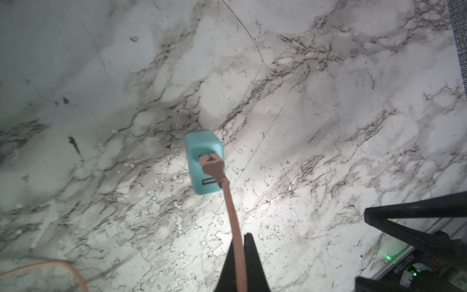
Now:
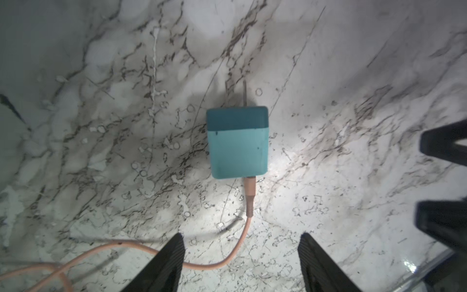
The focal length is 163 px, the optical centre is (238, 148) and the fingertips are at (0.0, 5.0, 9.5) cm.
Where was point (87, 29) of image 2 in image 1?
[139, 105]
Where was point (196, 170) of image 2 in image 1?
[192, 199]
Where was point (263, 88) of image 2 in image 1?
[243, 149]
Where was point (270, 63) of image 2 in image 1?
[248, 135]
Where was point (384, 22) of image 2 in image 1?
[317, 119]
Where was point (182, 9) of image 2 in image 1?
[198, 100]
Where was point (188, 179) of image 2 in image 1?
[185, 205]
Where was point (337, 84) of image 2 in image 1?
[290, 151]
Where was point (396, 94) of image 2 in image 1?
[327, 160]
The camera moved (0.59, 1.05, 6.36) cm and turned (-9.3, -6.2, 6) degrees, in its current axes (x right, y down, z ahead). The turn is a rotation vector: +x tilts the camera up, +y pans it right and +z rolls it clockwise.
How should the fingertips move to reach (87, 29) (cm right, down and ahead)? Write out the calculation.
Same point in image 1: (139, 105)
Lens distortion: small
With the camera's turn undone = (139, 105) rotated by (9.3, 6.2, -6) degrees = (152, 89)
Disparity in x = 152 - 87 = 65 px
Pixels from centre = 152 - 238 = -86 px
Depth = (focal length * move right - pixels from centre * move ahead) / disparity = (163 * 0.59 - (-86) * 6.36) / 65 = (96.17 - (-546.96)) / 65 = 643.13 / 65 = 9.9 cm
Right of the camera ~ -9.2 cm
Down from the camera ~ -6.8 cm
Offset = (right, down, depth) - fingertips = (-9.2, -6.8, 9.9) - (0.0, 5.0, 9.5) = (-9.2, -11.8, 0.4) cm
If I closed now, would that point be between the fingertips? no
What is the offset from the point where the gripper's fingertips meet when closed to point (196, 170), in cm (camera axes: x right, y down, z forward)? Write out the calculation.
Same point in image 1: (192, 199)
Lens distortion: small
With the camera's turn undone = (192, 199) rotated by (9.3, 6.2, -6) degrees = (216, 174)
Disparity in x = 216 - 196 = 20 px
Pixels from centre = 216 - 238 = -22 px
Depth = (focal length * move right - pixels from centre * move ahead) / disparity = (163 * 0.59 - (-22) * 6.36) / 20 = (96.17 - (-139.92)) / 20 = 236.09 / 20 = 11.8 cm
Right of the camera = (x - centre x) * depth / focal length = (196 - 238) * 11.8 / 163 = -3.0 cm
Down from the camera = (y - centre y) * depth / focal length = (170 - 148) * 11.8 / 163 = 1.6 cm
Offset = (right, down, depth) - fingertips = (-3.0, 1.6, 11.8) - (0.0, 5.0, 9.5) = (-3.0, -3.4, 2.3) cm
If I closed now, would that point be between the fingertips? no
